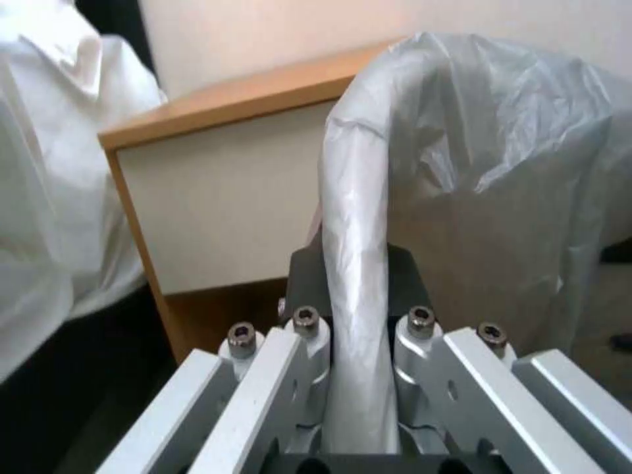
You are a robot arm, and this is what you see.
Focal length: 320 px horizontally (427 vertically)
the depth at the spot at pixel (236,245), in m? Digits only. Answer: 0.383
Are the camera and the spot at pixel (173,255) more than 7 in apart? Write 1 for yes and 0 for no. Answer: 1
